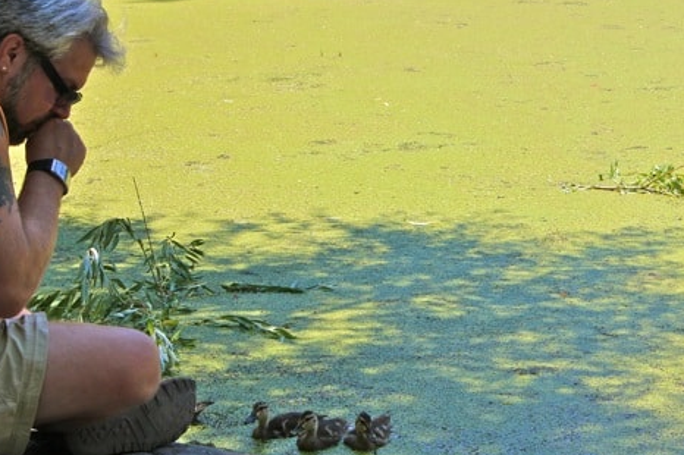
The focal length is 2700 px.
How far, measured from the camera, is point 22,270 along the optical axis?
3.19 meters

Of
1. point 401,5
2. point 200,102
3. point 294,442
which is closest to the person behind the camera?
point 294,442

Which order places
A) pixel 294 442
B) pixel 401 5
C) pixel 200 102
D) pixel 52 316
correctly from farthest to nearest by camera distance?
1. pixel 401 5
2. pixel 200 102
3. pixel 52 316
4. pixel 294 442

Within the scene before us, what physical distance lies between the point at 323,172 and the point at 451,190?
477mm

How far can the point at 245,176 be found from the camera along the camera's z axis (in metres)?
7.07

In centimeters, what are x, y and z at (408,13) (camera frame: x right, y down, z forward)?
(28, -89, 1130)

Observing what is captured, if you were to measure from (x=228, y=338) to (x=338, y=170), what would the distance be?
2.18 metres

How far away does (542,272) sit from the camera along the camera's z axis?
5626 mm

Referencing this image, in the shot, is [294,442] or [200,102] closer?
[294,442]

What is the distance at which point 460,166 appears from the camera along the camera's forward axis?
7174 mm

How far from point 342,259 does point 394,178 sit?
3.81ft

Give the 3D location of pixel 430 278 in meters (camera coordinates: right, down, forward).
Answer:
(0.18, 0.11, 5.60)

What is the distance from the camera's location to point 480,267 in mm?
5696

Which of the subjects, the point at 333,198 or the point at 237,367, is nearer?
the point at 237,367

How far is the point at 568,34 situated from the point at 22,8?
23.5ft

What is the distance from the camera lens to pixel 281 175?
23.2ft

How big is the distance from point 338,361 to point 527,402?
0.49m

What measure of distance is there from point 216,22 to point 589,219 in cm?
510

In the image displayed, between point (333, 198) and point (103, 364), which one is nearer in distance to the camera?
point (103, 364)

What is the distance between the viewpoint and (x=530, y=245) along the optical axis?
234 inches

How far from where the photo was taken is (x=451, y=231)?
616cm

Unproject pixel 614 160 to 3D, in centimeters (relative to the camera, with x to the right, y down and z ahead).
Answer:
(72, -18, 716)

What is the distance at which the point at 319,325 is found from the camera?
511cm
